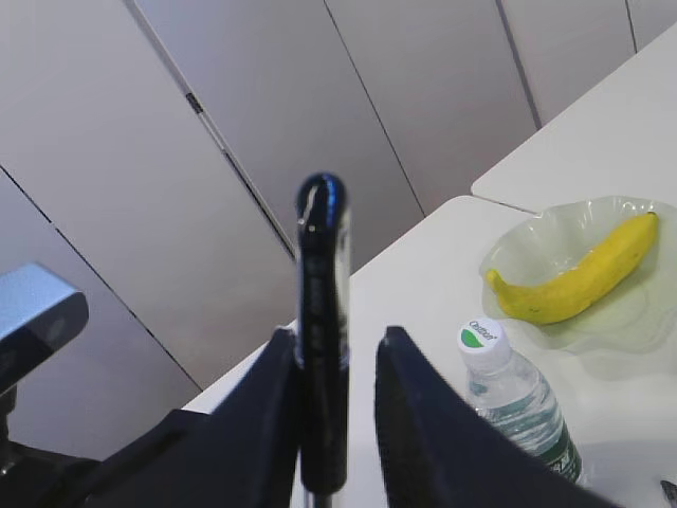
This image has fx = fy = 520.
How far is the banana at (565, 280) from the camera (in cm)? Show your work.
Real size ≈ 16.9 cm
Opposite edges: (499, 305), (648, 250)
Size in the image = √((648 − 499)² + (305 − 250)²) = 159 px
Distance from the camera = focal length × real size ÷ size in the image = 520 × 16.9 ÷ 159 = 55.3 cm
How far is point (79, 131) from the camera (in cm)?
110.4
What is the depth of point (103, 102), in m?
1.10
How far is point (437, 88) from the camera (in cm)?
146.1
